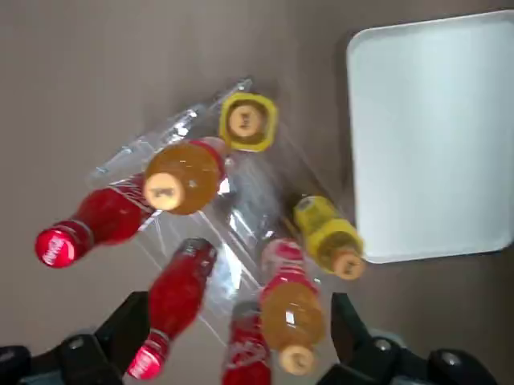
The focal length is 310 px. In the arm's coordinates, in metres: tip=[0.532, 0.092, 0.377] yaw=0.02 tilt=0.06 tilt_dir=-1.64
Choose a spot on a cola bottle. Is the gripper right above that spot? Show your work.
Cola bottle: at (169, 301)
Spot straight below the gripper: (258, 185)
Offset right in the picture ≈ -0.069 m
Offset up in the picture ≈ -0.057 m
Picture right, in the arm's axes = (cos(yaw), sin(yaw)) = (cos(0.02), sin(0.02)) = (1.000, 0.020)
Picture up, in the arm's axes = (-sin(yaw), cos(yaw)) = (-0.020, 1.000)
Move = offset right × picture right + offset up × picture up = -0.069 × (1.000, 0.020) + (-0.057) × (-0.020, 1.000) = (-0.068, -0.058) m
Goal = tip + move = (0.532, 0.092) + (-0.068, -0.058) = (0.464, 0.034) m
Length of the move = √((-0.068)² + (-0.058)²) = 0.089 m
Lined up (within 0.02 m)? 0.089 ≥ 0.02, so no
